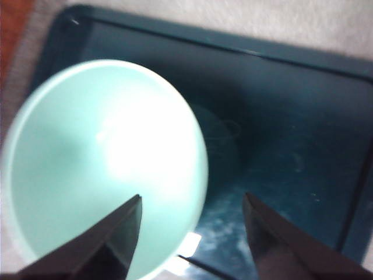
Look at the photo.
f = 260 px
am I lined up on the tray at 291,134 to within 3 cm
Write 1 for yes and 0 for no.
0

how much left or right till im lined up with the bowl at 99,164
6.8 cm left

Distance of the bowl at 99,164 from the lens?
19.5 cm

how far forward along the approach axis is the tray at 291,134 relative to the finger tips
5.0 cm

